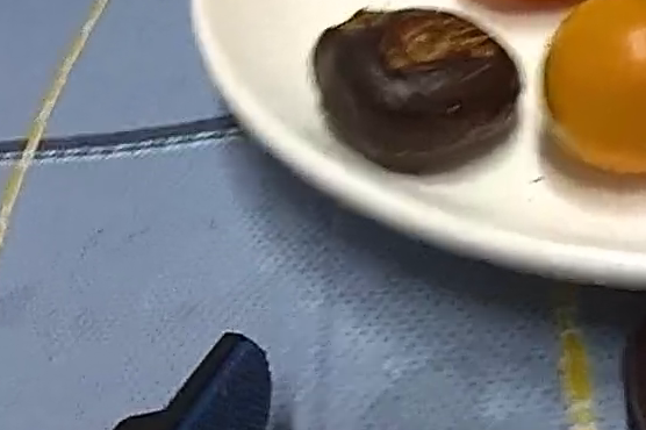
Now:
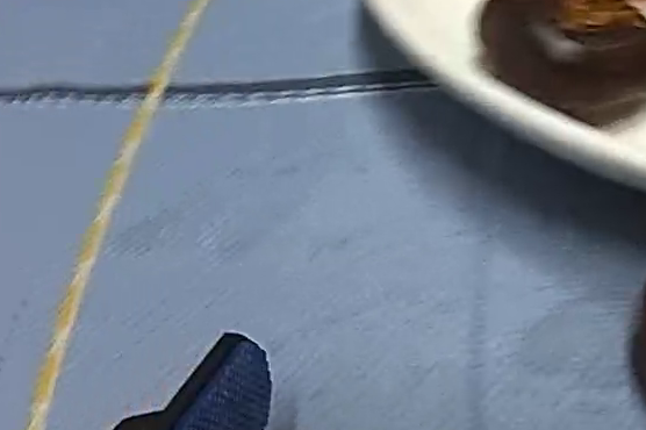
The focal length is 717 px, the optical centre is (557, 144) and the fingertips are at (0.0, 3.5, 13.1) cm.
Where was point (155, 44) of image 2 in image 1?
[33, 95]
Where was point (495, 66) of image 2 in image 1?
[327, 114]
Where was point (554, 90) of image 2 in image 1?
[385, 138]
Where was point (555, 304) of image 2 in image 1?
[399, 376]
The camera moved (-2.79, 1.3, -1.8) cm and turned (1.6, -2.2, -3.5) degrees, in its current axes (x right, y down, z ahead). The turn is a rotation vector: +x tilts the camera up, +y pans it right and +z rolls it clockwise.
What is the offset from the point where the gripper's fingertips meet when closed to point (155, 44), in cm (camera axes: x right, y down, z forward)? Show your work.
Match in image 1: (33, 95)
Lens distortion: too large to triangulate
Depth by eye ~ 21.8 cm
Right of the camera ~ -13.9 cm
Down from the camera ~ -3.4 cm
From the fingertips = (right, down, depth) - fingertips = (-13.9, -3.4, 21.8) - (0.0, 3.5, 13.1) = (-13.9, -6.9, 8.7) cm
Between the fingers? no
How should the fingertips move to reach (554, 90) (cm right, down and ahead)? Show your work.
Match in image 1: (385, 138)
Lens distortion: small
Without the rotation = (385, 138) rotated by (-1.6, 2.2, 3.5) degrees = (414, 148)
Parallax in x = 414 - 554 = -140 px
Pixels from centre = 414 - 557 = -143 px
Depth = (focal length * move right - pixels from centre * move ahead) / parallax = (717 * (-2.79) - (-143) * (-1.8)) / (-140) = (-2000.43 - 257.4) / (-140) = -2257.83 / (-140) = 16.1 cm
Right of the camera = (x - centre x) * depth / focal length = (554 - 557) * 16.1 / 717 = -0.1 cm
Down from the camera = (y - centre y) * depth / focal length = (90 - 144) * 16.1 / 717 = -1.2 cm
From the fingertips = (right, down, depth) - fingertips = (-0.1, -1.2, 16.1) - (0.0, 3.5, 13.1) = (-0.1, -4.7, 3.0) cm
Between the fingers? no
